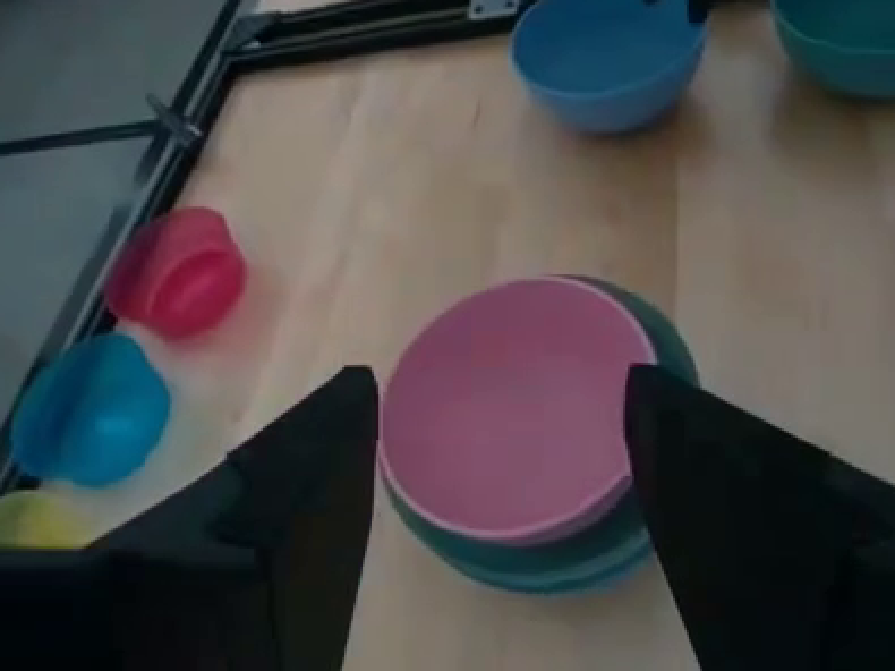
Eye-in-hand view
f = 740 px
### Which side edge, right or left, could the pink bowl @ x=175, y=279 reach with the shorter sideways trip?
left

### Is the pink bowl @ x=175, y=279 closest to the right or left edge of the photo?
left

